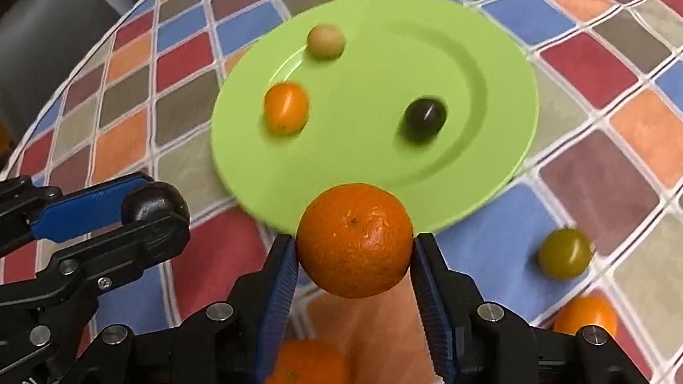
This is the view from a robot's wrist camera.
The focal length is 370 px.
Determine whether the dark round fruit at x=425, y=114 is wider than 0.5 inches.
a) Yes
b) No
a)
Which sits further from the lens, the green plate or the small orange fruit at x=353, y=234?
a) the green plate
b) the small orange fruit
a)
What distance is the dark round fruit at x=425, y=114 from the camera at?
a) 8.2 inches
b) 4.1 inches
a)
